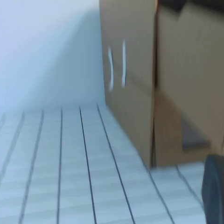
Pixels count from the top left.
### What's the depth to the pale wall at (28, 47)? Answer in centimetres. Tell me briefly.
Estimated at 67.8 centimetres.

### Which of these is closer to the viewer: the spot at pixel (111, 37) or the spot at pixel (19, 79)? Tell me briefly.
Pretty sure it's the spot at pixel (111, 37).

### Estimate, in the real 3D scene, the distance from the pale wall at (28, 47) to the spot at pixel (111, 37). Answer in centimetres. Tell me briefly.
Around 21.7 centimetres.

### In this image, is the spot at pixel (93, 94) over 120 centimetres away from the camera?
no

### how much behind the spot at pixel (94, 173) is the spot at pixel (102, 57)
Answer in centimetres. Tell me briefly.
Approximately 25.2 centimetres.

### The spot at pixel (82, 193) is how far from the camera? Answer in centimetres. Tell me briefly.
Roughly 41.4 centimetres.

